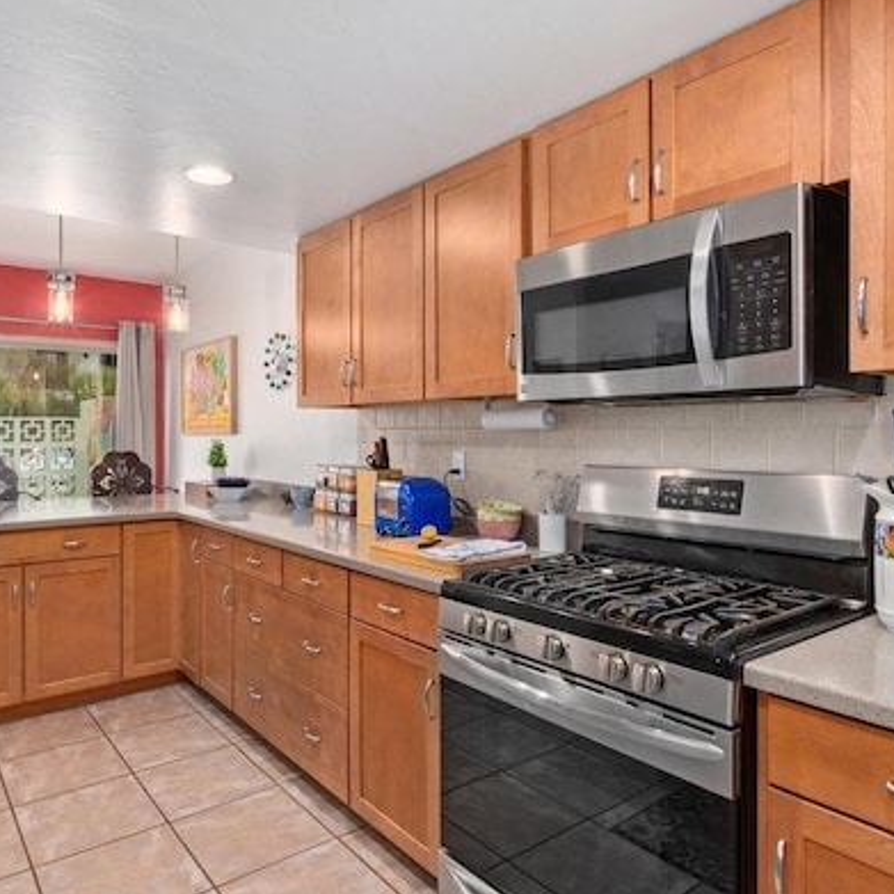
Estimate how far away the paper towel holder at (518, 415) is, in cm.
235.0
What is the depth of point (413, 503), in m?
2.562
